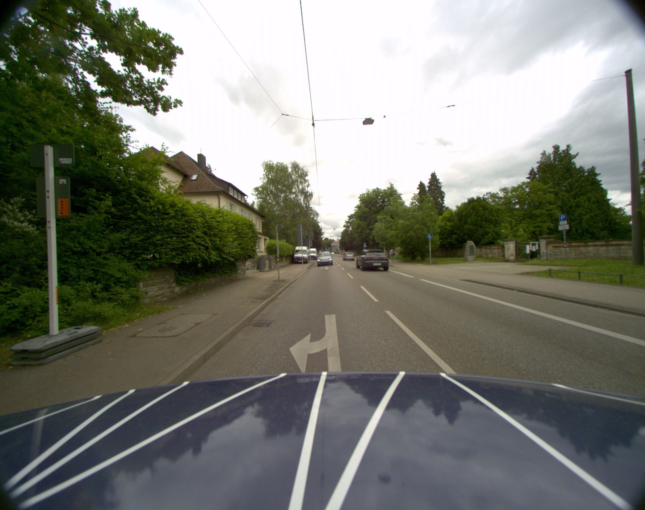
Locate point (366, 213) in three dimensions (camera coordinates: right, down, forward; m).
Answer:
(10.76, -10.19, 56.39)

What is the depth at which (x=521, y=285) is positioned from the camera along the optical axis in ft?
27.6

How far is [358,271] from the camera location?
1525cm

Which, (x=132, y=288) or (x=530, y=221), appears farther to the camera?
(x=530, y=221)

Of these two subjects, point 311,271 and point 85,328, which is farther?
point 311,271

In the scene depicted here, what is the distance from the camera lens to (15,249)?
16.1 ft

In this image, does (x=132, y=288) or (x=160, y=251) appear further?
(x=160, y=251)

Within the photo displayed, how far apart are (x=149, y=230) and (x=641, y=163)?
79.2 ft

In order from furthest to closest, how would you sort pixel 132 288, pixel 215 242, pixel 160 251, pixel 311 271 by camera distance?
pixel 311 271, pixel 215 242, pixel 160 251, pixel 132 288

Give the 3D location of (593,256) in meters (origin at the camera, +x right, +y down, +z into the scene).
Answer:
(17.85, 0.13, 14.99)

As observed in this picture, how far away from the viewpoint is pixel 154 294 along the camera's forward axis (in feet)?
22.8

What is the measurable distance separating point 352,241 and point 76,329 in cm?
7606

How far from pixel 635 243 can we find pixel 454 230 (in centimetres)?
1768

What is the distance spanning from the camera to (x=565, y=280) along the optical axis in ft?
29.1

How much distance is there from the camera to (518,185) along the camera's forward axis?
43089mm

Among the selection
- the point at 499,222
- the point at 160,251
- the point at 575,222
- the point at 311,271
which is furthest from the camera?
the point at 575,222

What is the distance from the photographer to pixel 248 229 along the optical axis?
1328 cm

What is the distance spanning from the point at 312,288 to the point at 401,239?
52.1 ft

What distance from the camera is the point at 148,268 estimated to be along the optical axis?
6.38 m

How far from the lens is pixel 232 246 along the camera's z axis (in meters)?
10.4

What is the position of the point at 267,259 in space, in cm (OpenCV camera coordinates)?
(-481, 42, 2018)

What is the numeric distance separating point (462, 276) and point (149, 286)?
13.4 m

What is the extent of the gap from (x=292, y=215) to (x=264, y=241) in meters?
8.94
